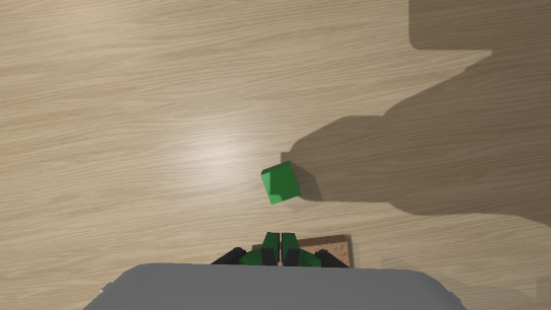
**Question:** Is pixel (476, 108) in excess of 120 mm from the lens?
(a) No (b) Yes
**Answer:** (b) Yes

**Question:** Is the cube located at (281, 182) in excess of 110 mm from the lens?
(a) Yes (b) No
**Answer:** (a) Yes

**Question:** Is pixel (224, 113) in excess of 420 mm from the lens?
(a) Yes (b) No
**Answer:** (b) No

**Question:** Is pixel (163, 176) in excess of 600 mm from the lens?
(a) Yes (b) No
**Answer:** (b) No

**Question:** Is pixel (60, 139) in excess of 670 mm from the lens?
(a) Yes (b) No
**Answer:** (b) No

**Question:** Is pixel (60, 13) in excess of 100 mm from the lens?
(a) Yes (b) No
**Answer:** (a) Yes

